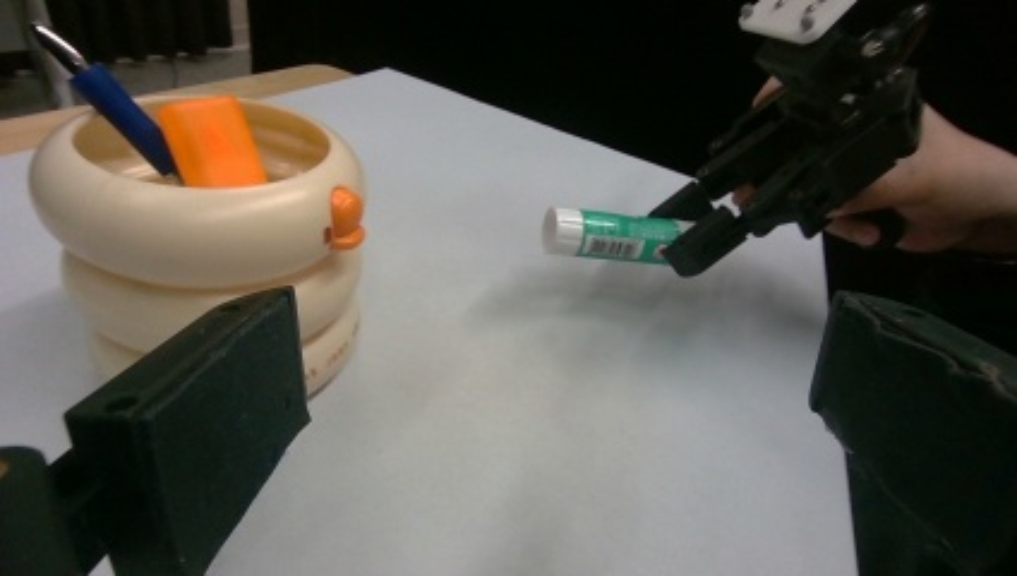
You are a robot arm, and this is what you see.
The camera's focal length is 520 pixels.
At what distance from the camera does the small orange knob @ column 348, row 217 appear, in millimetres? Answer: Its depth is about 179 millimetres.
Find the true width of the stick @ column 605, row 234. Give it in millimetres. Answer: About 24 millimetres across.
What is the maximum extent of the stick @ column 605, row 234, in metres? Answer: My estimate is 0.069 metres.
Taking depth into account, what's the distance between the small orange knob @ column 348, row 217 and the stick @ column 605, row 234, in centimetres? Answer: Just about 13.6 centimetres.
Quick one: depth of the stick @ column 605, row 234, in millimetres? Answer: Depth: 267 millimetres.
